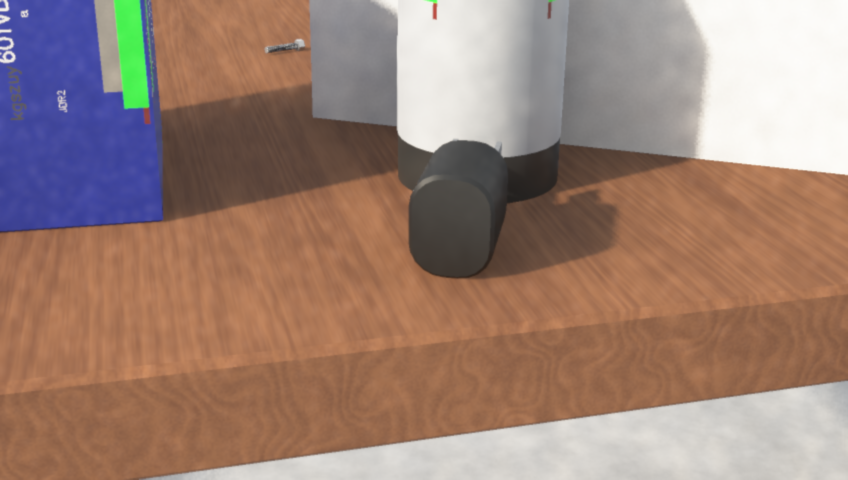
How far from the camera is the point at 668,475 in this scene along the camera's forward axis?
1.46 m

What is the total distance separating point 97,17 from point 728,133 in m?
0.20

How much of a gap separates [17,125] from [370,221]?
3.96 inches

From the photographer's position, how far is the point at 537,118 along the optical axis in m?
0.34

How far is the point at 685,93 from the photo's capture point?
375 mm

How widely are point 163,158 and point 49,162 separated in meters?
0.07

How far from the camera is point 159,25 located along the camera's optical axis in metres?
0.55

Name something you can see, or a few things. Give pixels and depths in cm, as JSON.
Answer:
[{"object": "charger", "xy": [458, 209], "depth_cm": 28.6}]

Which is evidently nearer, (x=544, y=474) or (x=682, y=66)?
(x=682, y=66)

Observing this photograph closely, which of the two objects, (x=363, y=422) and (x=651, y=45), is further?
(x=651, y=45)

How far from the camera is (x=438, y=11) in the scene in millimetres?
322

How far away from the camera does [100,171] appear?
12.46 inches

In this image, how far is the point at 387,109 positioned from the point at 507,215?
0.09 metres

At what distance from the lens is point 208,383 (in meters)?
0.26

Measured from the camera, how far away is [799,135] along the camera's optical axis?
36.9 centimetres

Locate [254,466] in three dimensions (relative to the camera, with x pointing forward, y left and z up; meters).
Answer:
(1.464, 0.219, -0.293)

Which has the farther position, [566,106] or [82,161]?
[566,106]

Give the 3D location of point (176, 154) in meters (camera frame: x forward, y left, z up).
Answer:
(0.380, 0.083, 0.029)
